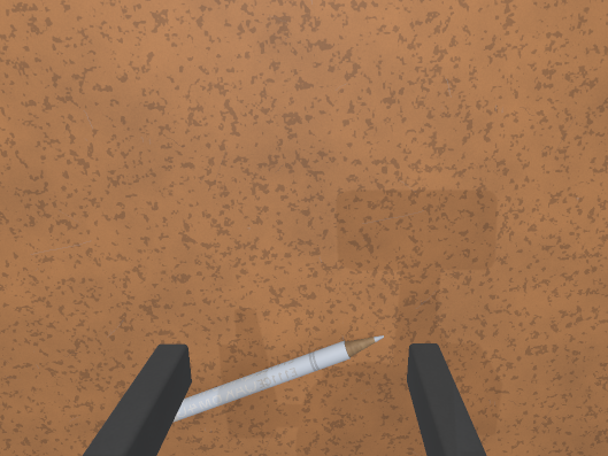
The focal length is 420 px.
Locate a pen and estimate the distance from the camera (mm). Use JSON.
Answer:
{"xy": [272, 377], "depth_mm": 253}

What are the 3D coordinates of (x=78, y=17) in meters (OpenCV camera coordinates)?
(-0.105, -0.099, 0.211)

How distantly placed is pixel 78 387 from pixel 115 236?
10.3cm

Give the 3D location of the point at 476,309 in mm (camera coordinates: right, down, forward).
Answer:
(104, 49, 245)

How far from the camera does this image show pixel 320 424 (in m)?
0.274

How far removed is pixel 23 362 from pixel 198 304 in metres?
0.112

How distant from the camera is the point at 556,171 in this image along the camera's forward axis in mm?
219

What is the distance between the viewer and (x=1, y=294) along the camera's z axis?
0.256 meters

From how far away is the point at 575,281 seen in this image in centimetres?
23.7

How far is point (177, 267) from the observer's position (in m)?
0.246

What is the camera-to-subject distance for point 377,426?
0.895ft

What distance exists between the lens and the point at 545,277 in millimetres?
237

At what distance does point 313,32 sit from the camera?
0.206 meters
